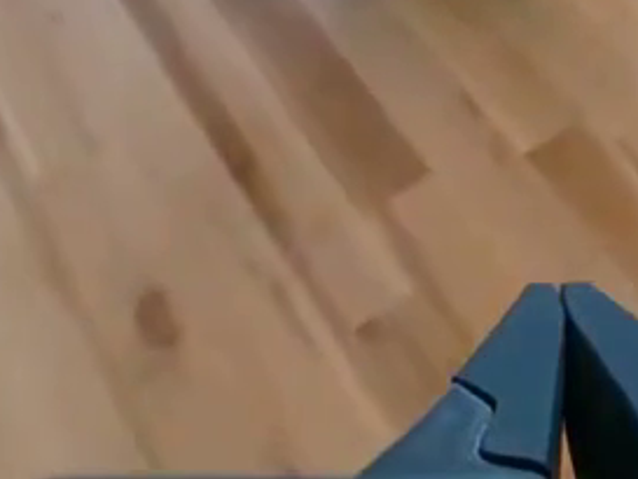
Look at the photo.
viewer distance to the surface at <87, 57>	18.6 inches
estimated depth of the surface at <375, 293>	14.8 inches
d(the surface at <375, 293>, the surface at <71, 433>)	5.8 inches
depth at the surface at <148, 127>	17.4 inches
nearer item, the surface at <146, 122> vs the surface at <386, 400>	The surface at <386, 400>
